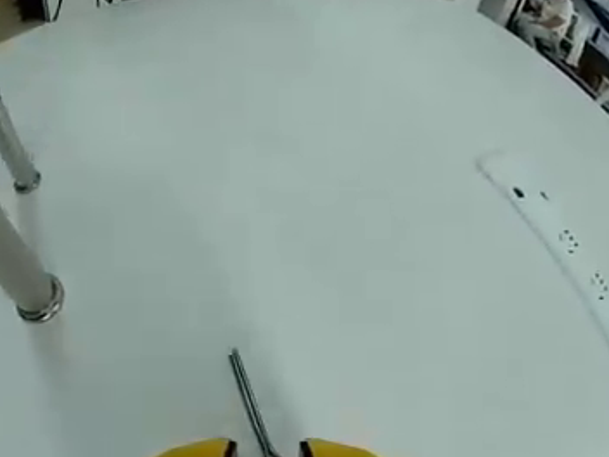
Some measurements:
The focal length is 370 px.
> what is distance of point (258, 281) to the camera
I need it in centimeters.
About 17.1cm.
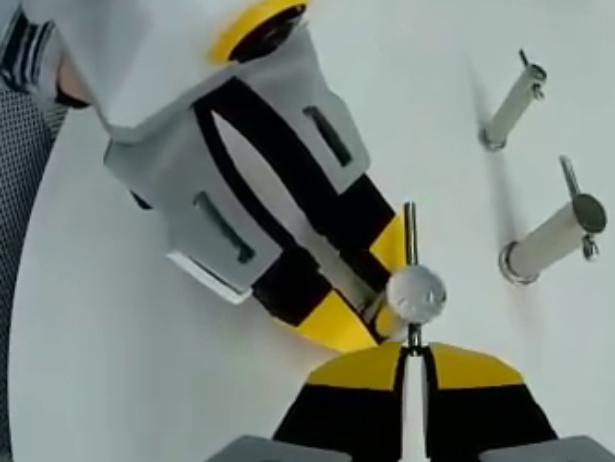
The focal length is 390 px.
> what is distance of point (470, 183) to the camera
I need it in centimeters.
About 20.9cm.
